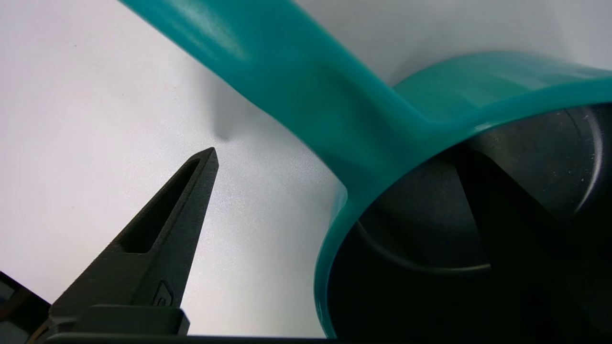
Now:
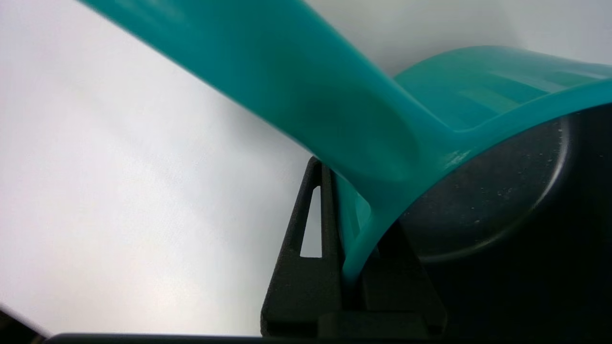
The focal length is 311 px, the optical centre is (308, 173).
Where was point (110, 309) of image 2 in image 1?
hidden
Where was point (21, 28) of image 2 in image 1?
out of view
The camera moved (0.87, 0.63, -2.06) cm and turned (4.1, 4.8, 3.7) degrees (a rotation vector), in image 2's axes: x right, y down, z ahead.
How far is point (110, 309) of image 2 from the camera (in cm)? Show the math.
Same point in image 1: hidden, so can't triangulate
Depth ≈ 20.5 cm
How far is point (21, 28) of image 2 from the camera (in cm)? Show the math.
Same point in image 1: out of view, so can't triangulate
Depth ≈ 13.6 cm
